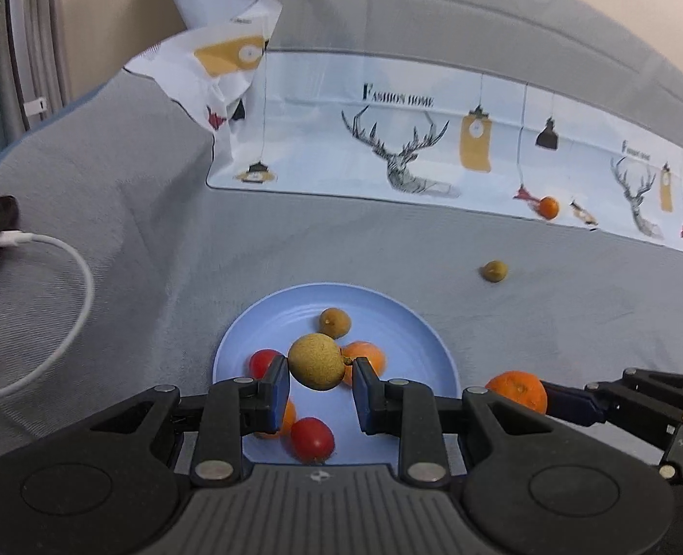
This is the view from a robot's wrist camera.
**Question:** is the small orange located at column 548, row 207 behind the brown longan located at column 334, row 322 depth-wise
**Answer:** Yes.

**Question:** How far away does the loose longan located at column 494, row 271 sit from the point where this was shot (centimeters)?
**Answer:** 41.4 centimeters.

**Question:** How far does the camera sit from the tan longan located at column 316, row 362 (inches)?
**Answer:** 5.5 inches.

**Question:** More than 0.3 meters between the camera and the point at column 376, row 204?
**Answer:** Yes.

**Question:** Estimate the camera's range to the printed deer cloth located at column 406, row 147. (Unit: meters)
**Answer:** 0.602 meters.

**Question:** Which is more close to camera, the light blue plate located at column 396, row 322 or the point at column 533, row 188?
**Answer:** The light blue plate located at column 396, row 322.

